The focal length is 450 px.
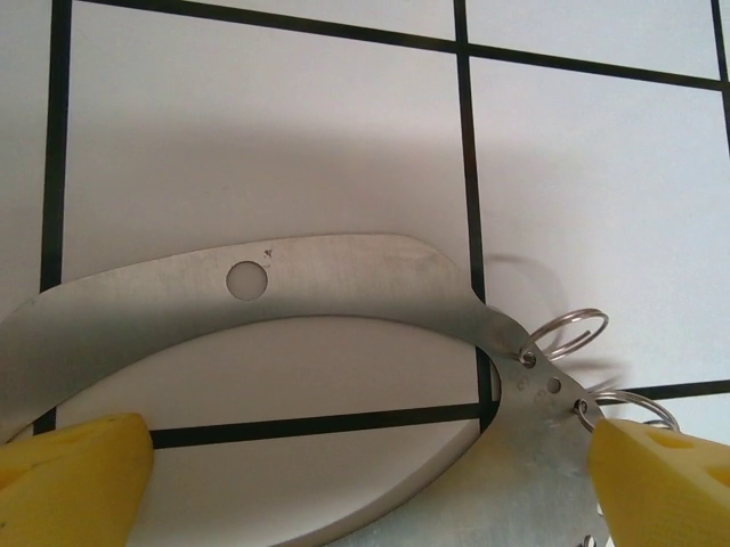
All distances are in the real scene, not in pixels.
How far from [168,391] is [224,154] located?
5.5cm

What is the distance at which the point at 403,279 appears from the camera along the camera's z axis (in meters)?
0.114

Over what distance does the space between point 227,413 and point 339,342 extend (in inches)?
1.17

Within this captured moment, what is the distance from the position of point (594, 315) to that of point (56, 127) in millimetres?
144

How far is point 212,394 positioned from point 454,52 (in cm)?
11.0

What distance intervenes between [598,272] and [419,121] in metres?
0.068

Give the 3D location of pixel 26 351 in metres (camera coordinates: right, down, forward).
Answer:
(-0.069, 0.015, 0.091)

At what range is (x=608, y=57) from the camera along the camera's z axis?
0.141 metres

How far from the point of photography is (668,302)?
136 mm

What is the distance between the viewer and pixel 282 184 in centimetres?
10.9

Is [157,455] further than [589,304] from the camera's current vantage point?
No

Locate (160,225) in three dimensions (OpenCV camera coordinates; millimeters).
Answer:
(-45, -11, 101)

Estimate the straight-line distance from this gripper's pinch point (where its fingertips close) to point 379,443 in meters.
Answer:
0.016

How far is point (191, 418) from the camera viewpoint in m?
0.098

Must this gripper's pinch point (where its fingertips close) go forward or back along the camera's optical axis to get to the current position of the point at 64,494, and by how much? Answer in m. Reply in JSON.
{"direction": "back", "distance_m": 0.024}

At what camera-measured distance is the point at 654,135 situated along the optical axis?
0.142 m

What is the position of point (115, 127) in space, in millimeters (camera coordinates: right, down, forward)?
(-56, -34, 101)

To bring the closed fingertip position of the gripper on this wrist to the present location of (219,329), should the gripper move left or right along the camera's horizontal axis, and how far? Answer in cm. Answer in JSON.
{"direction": "left", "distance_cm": 3.4}

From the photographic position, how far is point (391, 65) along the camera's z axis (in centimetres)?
12.1

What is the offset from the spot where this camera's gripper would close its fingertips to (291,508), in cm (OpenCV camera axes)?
(-1.8, 1.9, 0.8)

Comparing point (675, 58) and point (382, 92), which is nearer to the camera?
point (382, 92)

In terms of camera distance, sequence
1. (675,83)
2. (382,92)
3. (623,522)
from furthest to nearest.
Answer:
1. (675,83)
2. (382,92)
3. (623,522)

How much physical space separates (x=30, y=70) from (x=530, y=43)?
0.428 feet

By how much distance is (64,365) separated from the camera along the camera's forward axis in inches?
3.65

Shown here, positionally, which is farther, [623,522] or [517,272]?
[517,272]

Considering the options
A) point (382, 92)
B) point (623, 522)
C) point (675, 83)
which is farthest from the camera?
point (675, 83)

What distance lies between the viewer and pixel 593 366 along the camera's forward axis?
0.127m
